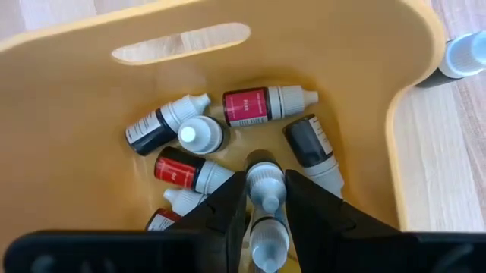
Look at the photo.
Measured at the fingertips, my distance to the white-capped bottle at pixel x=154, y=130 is 65 mm.
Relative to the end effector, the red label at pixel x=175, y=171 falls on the left.
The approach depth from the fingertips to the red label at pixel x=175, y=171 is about 18 mm.
